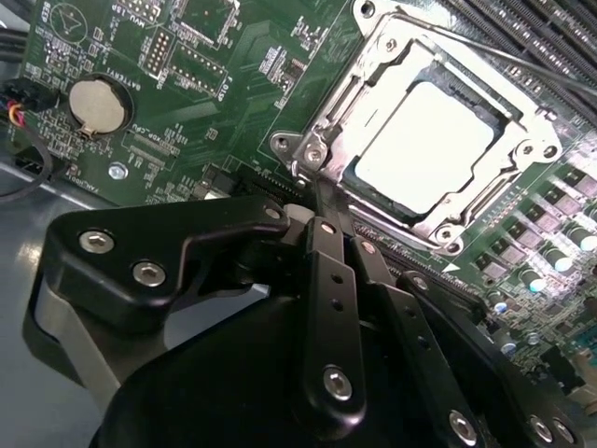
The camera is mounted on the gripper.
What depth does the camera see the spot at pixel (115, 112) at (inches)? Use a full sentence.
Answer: The spot at pixel (115, 112) lies at roughly 5.4 in from the camera.
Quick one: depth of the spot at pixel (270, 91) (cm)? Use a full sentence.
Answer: Seen from the camera, the spot at pixel (270, 91) lies at a depth of 14.1 cm.
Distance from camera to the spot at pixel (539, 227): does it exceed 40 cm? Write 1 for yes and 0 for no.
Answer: 0
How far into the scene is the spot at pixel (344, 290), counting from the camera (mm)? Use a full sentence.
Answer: Seen from the camera, the spot at pixel (344, 290) lies at a depth of 88 mm.
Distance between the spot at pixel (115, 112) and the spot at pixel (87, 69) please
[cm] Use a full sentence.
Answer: Going straight from the spot at pixel (115, 112) to the spot at pixel (87, 69) covers 1.9 cm.
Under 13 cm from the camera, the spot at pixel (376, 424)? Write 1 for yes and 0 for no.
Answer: 1
